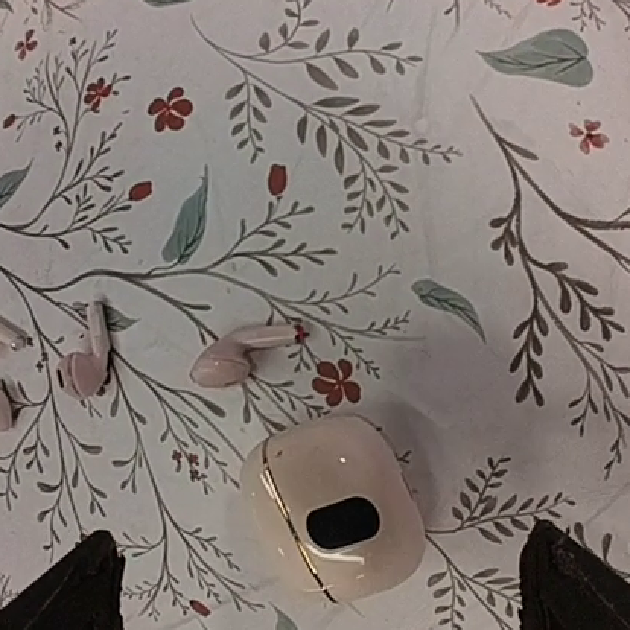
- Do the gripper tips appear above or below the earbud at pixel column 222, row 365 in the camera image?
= below
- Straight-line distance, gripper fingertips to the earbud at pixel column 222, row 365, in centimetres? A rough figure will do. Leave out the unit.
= 7
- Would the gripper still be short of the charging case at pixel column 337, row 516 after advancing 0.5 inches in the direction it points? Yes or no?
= yes
